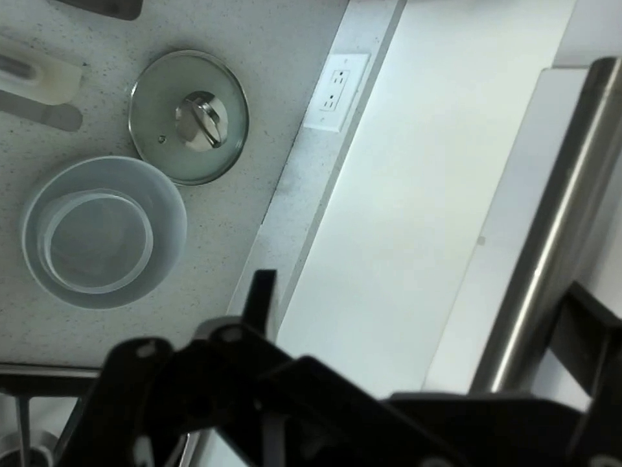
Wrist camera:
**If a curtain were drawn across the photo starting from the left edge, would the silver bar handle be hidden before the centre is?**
no

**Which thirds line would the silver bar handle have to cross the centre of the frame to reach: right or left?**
left

